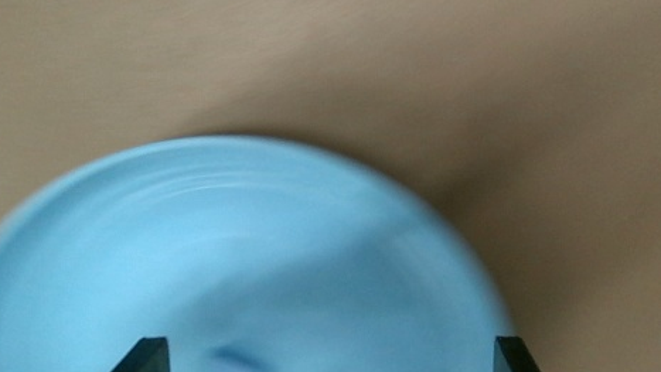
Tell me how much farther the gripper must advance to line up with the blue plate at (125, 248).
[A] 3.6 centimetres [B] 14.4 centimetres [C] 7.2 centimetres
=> A
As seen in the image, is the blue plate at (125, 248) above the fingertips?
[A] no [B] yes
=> B
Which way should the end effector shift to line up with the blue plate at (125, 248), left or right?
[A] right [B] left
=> B
